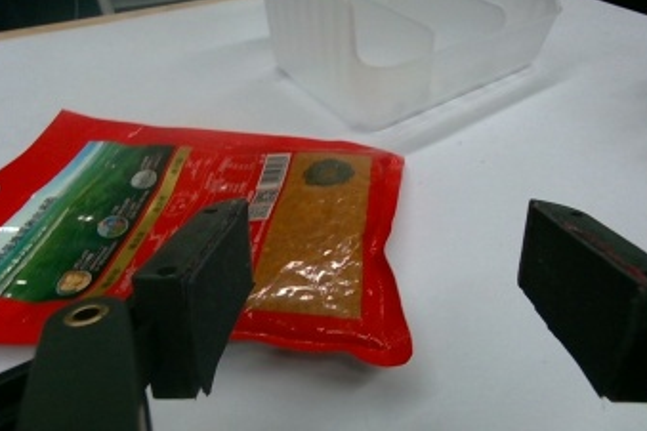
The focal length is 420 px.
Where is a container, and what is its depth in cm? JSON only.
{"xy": [390, 41], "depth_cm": 30.2}
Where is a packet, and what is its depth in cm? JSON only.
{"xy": [65, 222], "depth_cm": 21.1}
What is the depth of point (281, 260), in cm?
18.7
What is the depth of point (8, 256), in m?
0.193
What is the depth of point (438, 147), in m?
0.284
